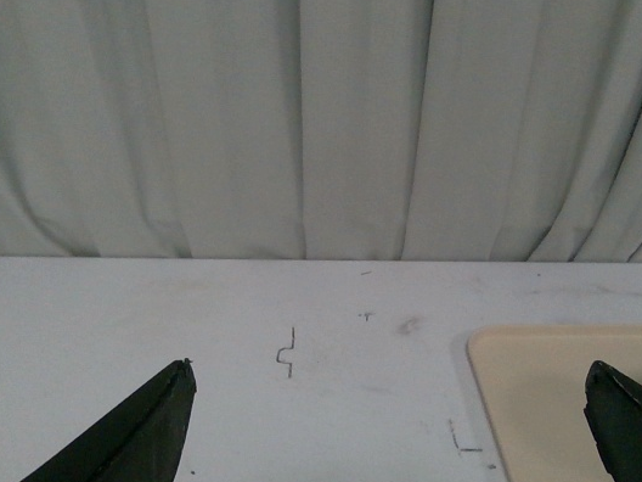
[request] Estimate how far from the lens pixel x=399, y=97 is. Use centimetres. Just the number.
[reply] 48.3
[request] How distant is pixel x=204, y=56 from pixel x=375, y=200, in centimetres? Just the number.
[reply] 23.2
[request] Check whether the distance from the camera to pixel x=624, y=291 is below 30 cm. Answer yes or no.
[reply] No
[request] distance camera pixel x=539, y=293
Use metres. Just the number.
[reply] 0.557
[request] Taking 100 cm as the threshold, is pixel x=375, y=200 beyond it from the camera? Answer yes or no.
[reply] No
